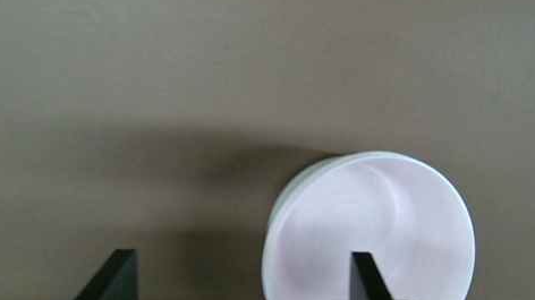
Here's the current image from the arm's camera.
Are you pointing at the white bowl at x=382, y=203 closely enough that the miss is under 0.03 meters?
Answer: no
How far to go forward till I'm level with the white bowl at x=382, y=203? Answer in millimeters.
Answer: roughly 98 millimeters
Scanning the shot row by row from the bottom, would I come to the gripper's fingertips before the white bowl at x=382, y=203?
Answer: yes
